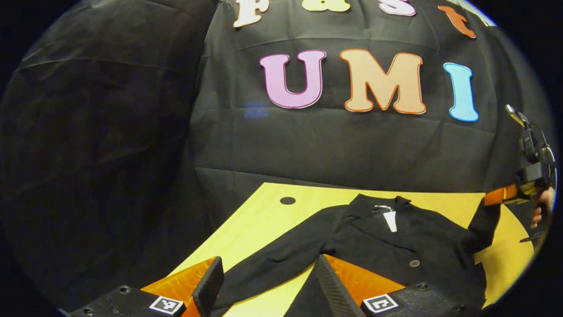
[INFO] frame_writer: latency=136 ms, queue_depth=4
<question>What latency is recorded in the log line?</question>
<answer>The recorded latency is 136 ms.</answer>
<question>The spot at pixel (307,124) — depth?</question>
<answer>75.9 cm.</answer>
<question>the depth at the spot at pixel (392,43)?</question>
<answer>53.6 cm.</answer>
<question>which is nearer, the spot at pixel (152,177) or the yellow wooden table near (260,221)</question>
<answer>The yellow wooden table near (260,221).</answer>
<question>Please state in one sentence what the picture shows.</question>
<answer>A black jacket lies on a yellow table between gripper jaws, in front of a black fabric backdrop decorated with colourful letters.</answer>
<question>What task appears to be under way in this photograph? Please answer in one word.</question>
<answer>Folding</answer>
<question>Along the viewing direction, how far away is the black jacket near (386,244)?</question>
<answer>31.0 cm.</answer>
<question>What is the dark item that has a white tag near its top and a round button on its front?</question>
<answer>It is a black jacket.</answer>
